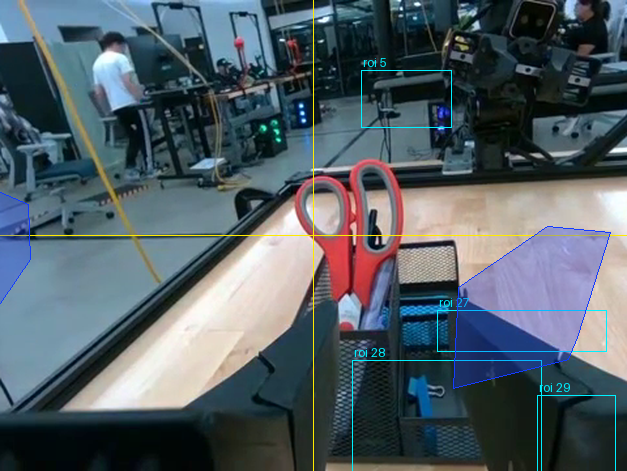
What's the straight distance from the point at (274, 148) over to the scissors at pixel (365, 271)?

Close to 5042 mm.

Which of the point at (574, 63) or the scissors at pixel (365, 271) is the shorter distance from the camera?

The scissors at pixel (365, 271) is closer.

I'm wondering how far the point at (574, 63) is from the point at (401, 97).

Around 735 mm.

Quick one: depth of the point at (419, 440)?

I'd say 252 mm.

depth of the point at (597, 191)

577 mm, roughly.

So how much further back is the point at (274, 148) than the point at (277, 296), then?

By about 4711 mm.

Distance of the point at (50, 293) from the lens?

It's 2689 mm away.

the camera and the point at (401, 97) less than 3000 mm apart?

yes

